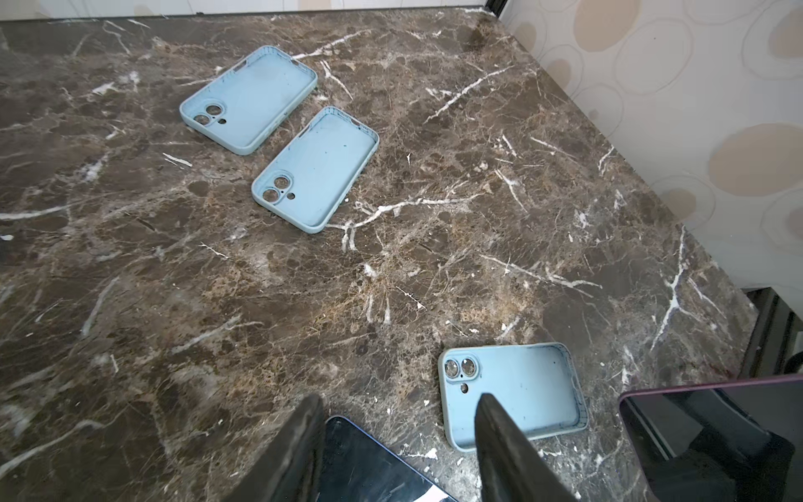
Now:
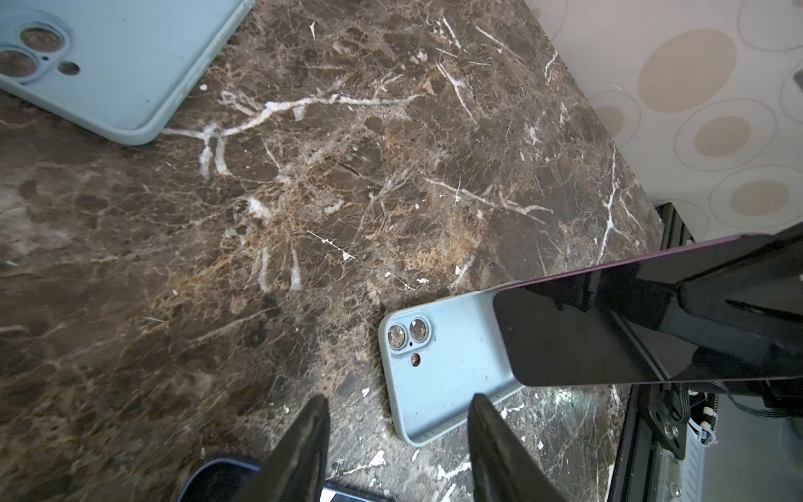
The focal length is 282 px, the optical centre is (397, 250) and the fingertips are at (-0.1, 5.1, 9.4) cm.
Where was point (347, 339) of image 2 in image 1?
[416, 362]
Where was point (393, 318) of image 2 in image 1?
[448, 354]
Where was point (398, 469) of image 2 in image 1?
[446, 466]
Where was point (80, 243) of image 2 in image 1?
[287, 283]
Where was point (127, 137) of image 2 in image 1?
[311, 229]
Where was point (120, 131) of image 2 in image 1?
[308, 226]
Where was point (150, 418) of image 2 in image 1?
[307, 384]
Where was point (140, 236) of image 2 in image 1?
[311, 282]
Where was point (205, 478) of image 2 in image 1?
[332, 422]
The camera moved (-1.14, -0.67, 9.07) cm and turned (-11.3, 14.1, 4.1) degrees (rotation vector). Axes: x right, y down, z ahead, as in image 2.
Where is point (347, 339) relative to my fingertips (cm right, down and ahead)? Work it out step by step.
Match in image 1: (416, 362)
Lens distortion: small, but non-square pixels can throw off triangulation
Estimated depth ≈ 17.0 cm
Right of the camera ≈ -3.1 cm
Down from the camera ≈ 5.0 cm
Offset = (right, down, depth) − fingertips = (-3.1, 5.0, 17.0) − (-0.1, 5.1, 9.4) = (-3.0, -0.1, 7.6) cm
Would closing now pinch that exact spot? no
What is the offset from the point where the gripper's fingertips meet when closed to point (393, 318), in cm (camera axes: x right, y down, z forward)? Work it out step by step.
Match in image 1: (448, 354)
Lens distortion: small, but non-square pixels can throw off triangulation
Estimated depth ≈ 18.5 cm
Right of the camera ≈ -0.3 cm
Down from the camera ≈ 4.2 cm
Offset = (right, down, depth) − fingertips = (-0.3, 4.2, 18.5) − (-0.1, 5.1, 9.4) = (-0.2, -0.9, 9.1) cm
Would closing now pinch that exact spot? no
